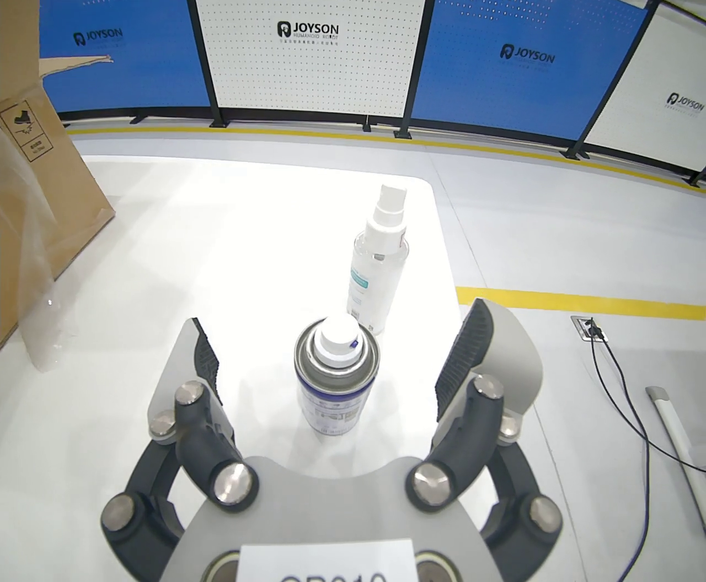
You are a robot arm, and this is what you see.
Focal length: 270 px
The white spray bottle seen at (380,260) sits 18 centimetres from the camera.
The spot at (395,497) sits 6 centimetres from the camera.
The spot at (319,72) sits 184 centimetres from the camera.
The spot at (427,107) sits 198 centimetres from the camera.
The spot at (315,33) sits 166 centimetres from the camera.
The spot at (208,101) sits 197 centimetres from the camera.
